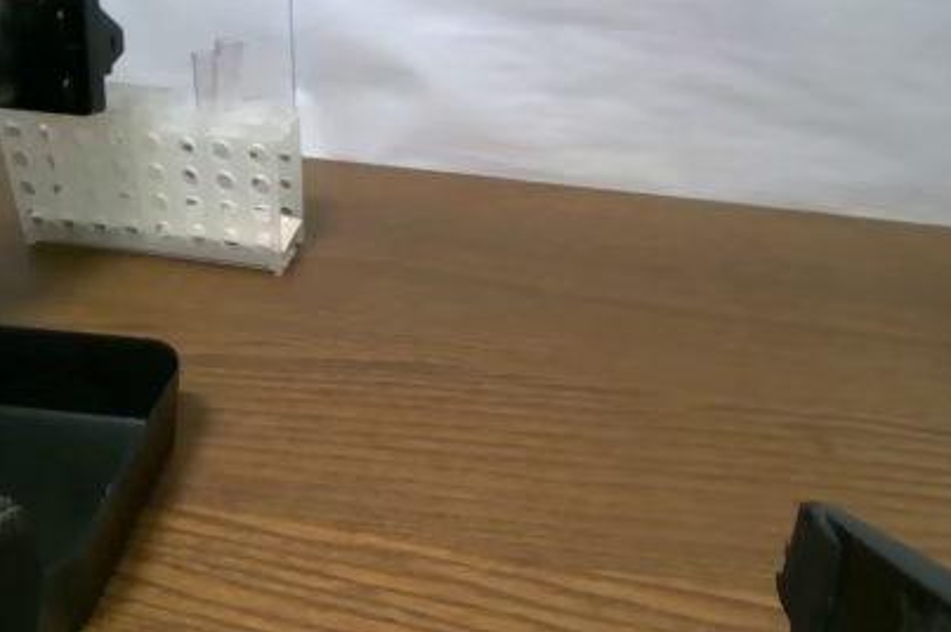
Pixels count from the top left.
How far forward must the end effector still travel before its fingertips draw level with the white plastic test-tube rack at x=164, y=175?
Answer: 381 millimeters.
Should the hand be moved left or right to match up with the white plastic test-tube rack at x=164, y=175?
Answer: Left.
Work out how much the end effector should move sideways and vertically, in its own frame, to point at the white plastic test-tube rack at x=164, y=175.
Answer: 158 millimeters left and 77 millimeters down.
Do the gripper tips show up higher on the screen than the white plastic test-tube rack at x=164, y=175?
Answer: No.
